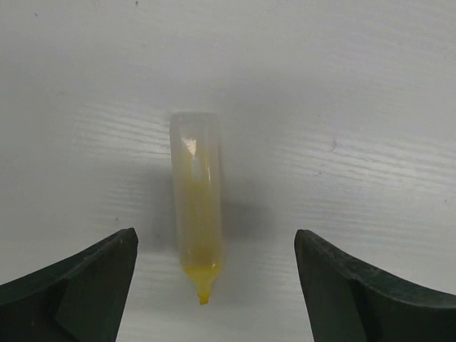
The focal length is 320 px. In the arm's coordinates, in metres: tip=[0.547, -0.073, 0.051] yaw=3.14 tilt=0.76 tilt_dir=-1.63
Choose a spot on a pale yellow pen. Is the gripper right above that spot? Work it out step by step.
Pale yellow pen: at (197, 195)
Going straight down, the gripper lands at: (215, 228)
Gap right in the image ≈ -0.009 m
Gap up in the image ≈ 0.017 m
Image right, in the arm's axes = (cos(yaw), sin(yaw)) = (cos(3.14), sin(3.14)) = (-1.000, 0.002)
Image up, in the arm's axes = (-sin(yaw), cos(yaw)) = (-0.002, -1.000)
Move = gap right * image right + gap up * image up = -0.009 * (-1.000, 0.002) + 0.017 * (-0.002, -1.000) = (0.009, -0.017) m
Goal = tip + move = (0.547, -0.073) + (0.009, -0.017) = (0.556, -0.090) m
Distance to move = sqrt(0.009^2 + (-0.017)^2) = 0.019 m
Lined up (within 0.02 m)? 0.019 < 0.02, so yes
